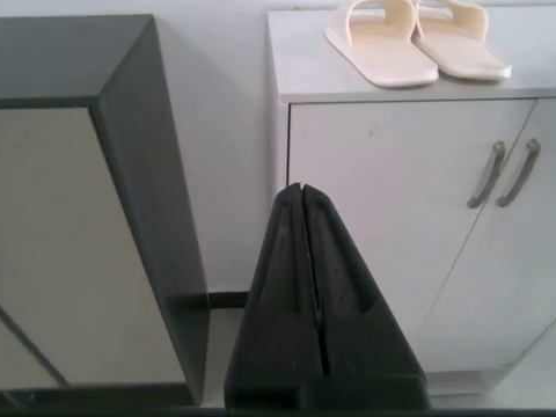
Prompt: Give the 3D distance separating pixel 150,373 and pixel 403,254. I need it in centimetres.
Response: Looks like 49.6cm.

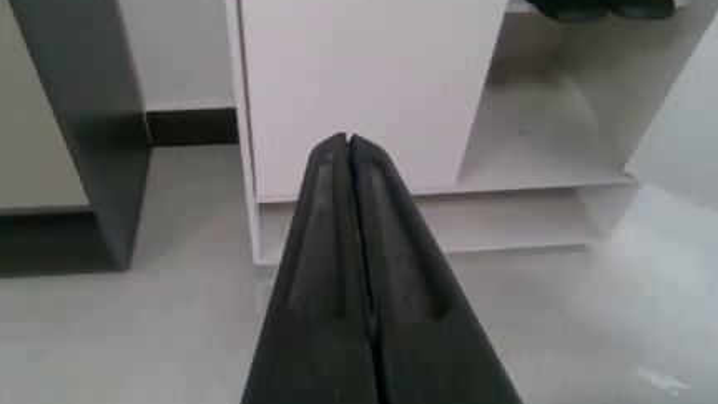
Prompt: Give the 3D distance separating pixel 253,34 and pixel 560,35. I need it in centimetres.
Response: Looks like 52.0cm.

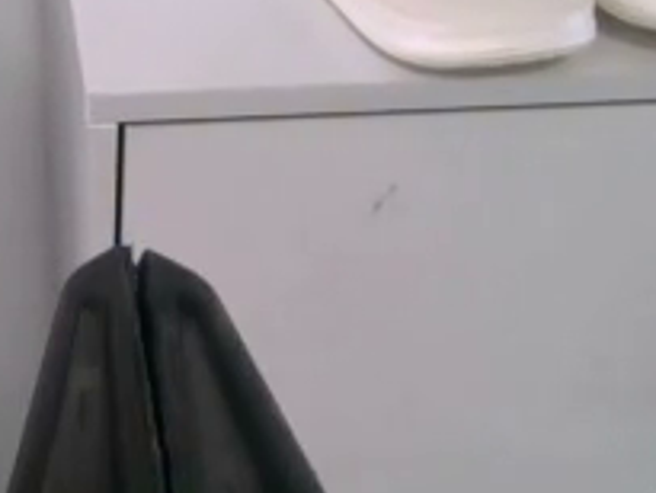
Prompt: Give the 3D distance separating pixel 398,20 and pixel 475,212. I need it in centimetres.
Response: Looks like 7.5cm.

